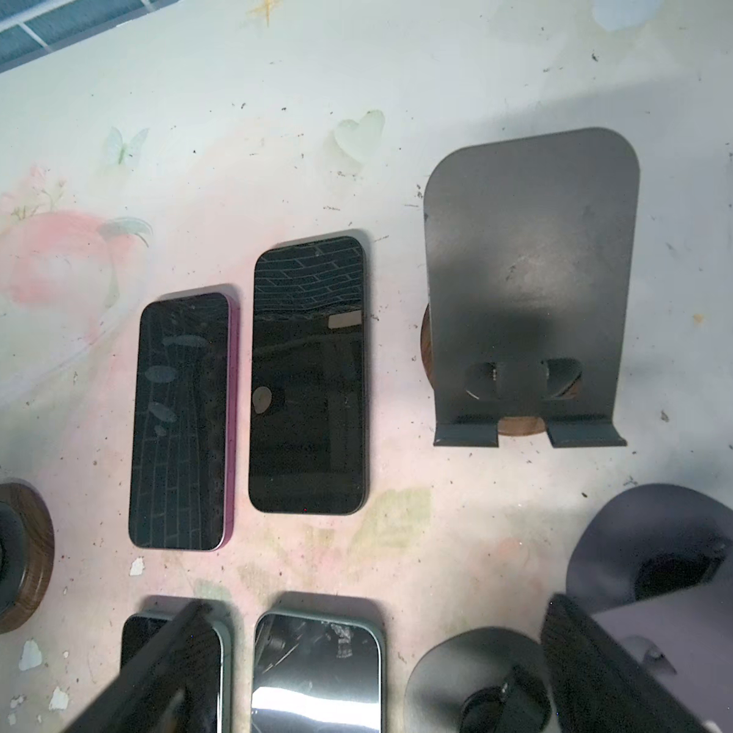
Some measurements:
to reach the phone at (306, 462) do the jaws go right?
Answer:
No.
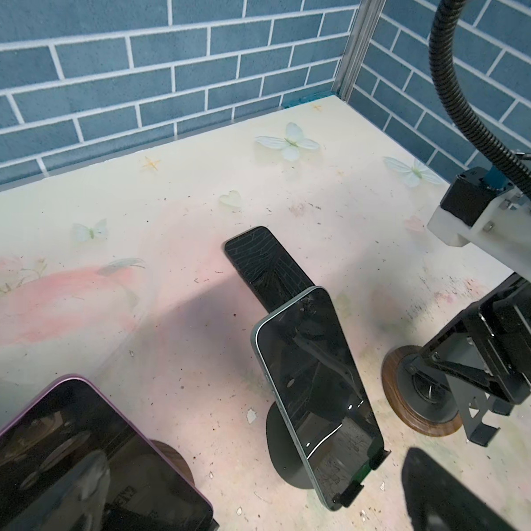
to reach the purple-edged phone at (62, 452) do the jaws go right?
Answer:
No.
